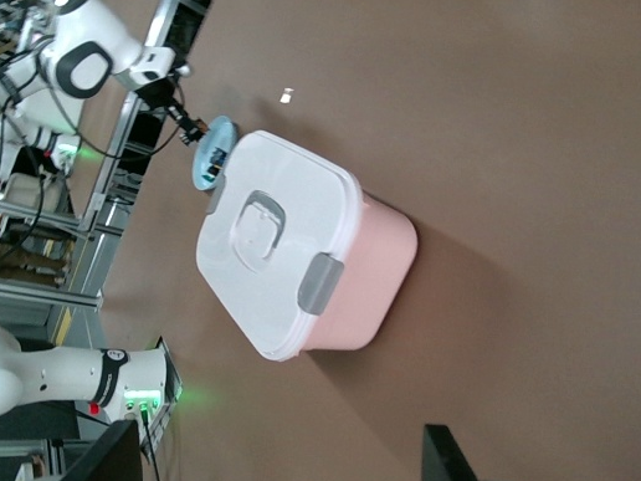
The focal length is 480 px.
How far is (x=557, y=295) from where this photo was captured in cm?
46.7

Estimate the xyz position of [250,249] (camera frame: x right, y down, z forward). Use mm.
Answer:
(-94, 12, 643)

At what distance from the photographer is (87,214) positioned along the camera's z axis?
212.2 centimetres

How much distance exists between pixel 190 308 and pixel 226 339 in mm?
195

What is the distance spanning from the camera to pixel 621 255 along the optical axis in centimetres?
43.1

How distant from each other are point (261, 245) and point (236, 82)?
2.332 feet

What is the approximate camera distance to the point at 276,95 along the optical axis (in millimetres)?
1020

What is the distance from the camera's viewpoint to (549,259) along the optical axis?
0.48 m

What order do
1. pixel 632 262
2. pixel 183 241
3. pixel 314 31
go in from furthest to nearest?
pixel 183 241 → pixel 314 31 → pixel 632 262

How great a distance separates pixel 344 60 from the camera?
0.86 m

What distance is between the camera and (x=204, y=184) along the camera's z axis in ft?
3.76

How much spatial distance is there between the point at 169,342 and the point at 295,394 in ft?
1.68

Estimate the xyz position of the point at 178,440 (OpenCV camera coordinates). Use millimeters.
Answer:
(-297, 417, 980)

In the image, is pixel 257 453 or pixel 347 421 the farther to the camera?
pixel 257 453

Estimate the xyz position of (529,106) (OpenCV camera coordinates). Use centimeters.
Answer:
(23.5, -15.1, 54.5)

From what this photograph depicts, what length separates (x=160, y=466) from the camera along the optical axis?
1016 mm

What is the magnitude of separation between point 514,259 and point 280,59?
0.74m

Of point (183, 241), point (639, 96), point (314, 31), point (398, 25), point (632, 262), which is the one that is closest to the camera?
point (632, 262)

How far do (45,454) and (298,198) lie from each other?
171.9 centimetres

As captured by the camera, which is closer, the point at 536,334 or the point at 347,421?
the point at 536,334

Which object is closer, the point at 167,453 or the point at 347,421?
the point at 347,421

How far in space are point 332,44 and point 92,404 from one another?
2.969 feet

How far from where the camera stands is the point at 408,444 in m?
0.55
